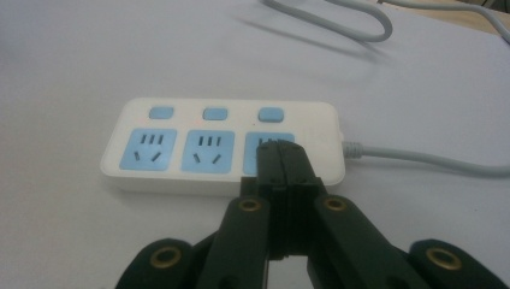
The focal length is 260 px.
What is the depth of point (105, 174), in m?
0.174
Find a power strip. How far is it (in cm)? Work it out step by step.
Position in the image: (184, 141)
Edges: (222, 194), (224, 100)
Apparent span = sqrt((224 - 222)^2 + (194 - 100)^2) = 94 px
Actual span: about 7.2 cm
Distance = focal length * actual span / apparent span = 260 * 7.2 / 94 = 19.9 cm
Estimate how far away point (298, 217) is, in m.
0.083
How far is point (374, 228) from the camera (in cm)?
6.3
